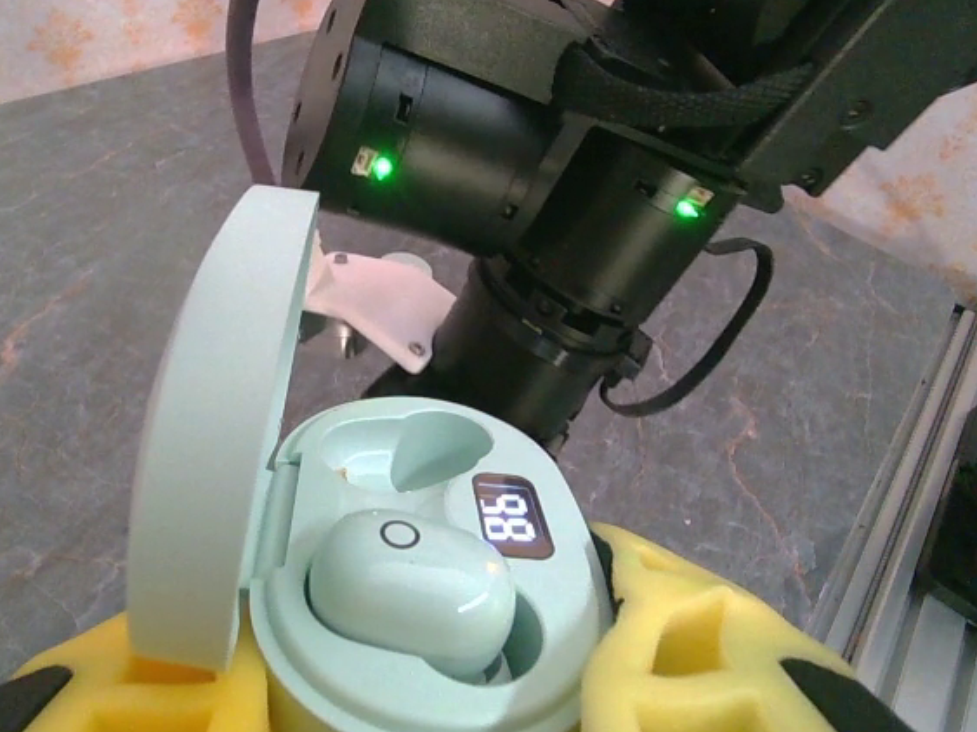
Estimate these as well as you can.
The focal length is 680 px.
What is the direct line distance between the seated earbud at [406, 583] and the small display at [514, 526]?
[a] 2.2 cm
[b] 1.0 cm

a

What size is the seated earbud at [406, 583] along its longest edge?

2.0 cm

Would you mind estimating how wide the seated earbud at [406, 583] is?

1.3 cm

